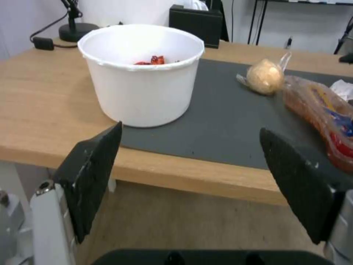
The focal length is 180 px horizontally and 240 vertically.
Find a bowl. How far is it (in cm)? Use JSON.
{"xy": [141, 88], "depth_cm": 26.6}
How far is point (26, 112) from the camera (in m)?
0.328
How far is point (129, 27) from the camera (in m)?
0.417
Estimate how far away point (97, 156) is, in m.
0.094
